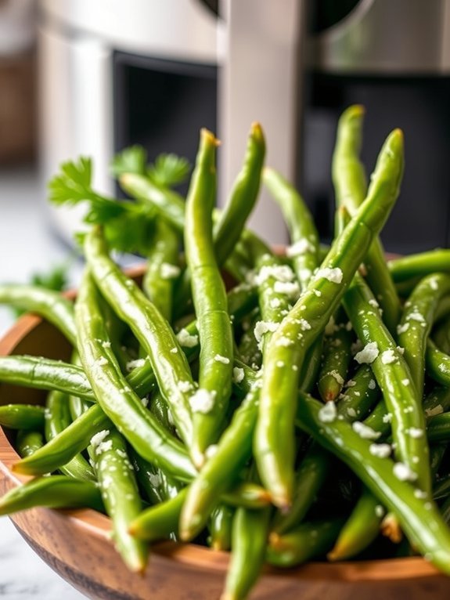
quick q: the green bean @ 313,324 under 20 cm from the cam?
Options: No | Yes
No

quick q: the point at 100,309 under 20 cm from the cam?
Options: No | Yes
No

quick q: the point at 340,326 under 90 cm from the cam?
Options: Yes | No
Yes

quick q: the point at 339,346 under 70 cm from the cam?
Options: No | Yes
Yes

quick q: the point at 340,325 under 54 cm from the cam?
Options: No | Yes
Yes

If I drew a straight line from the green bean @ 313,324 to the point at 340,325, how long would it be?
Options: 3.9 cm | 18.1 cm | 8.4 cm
3.9 cm

